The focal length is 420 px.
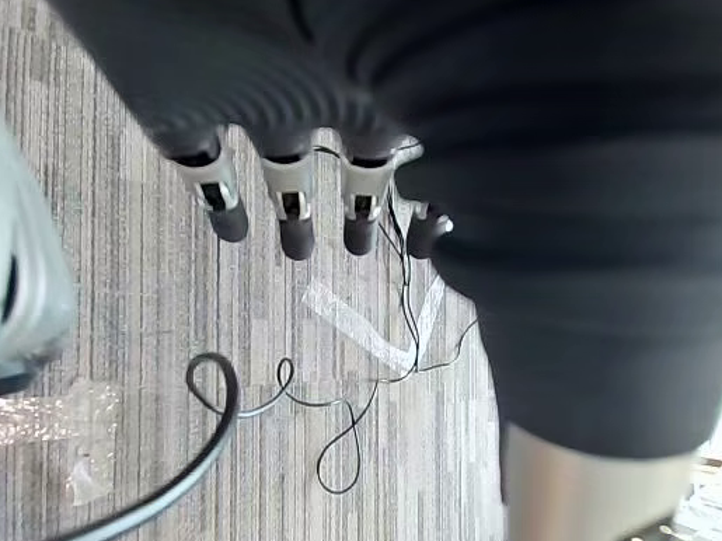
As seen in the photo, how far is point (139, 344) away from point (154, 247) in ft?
0.456

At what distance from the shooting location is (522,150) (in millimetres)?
47

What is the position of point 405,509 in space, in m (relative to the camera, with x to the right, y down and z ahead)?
(0.099, 0.529, 0.898)

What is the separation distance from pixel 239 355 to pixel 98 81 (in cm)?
42.9

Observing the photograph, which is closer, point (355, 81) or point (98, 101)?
point (355, 81)

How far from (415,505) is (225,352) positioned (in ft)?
1.930

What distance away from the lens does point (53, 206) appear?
52.1 centimetres

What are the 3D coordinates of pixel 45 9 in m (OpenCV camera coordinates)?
(-0.396, -0.327, 0.538)

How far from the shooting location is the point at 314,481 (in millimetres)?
750

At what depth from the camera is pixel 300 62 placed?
0.211ft

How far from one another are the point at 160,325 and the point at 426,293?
0.597 meters

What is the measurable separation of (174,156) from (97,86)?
582 mm

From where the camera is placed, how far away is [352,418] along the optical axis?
0.820 meters

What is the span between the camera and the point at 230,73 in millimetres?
72

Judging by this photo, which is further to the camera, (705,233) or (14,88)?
(14,88)

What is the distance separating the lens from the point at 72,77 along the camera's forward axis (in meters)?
0.551

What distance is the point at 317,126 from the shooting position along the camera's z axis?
0.093 metres

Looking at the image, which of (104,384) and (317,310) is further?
(317,310)

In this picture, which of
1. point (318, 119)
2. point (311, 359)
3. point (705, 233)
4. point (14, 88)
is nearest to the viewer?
point (705, 233)

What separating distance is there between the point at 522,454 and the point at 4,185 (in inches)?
7.96

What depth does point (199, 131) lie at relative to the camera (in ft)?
0.319

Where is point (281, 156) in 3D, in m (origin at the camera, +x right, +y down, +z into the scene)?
(-0.023, -0.032, 0.123)

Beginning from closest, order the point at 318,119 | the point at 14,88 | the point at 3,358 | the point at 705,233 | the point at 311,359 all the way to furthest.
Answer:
the point at 705,233
the point at 318,119
the point at 3,358
the point at 14,88
the point at 311,359
